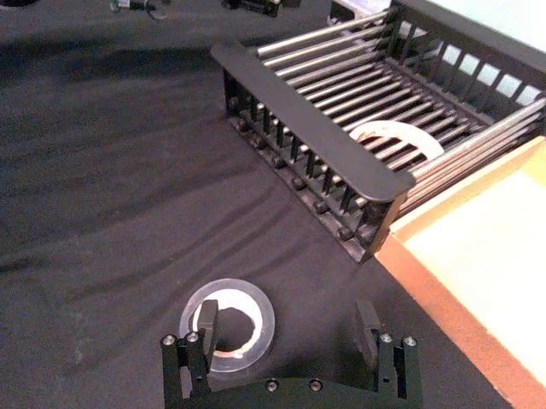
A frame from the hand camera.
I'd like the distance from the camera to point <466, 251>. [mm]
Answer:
Approximately 274 millimeters.
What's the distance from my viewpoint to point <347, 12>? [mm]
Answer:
Approximately 489 millimeters.
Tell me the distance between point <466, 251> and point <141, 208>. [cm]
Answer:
Approximately 27.8 centimeters.
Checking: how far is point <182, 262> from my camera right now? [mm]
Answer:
Approximately 264 millimeters.
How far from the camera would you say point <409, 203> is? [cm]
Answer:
Approximately 24.7 centimeters.
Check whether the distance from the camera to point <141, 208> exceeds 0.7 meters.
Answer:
No.
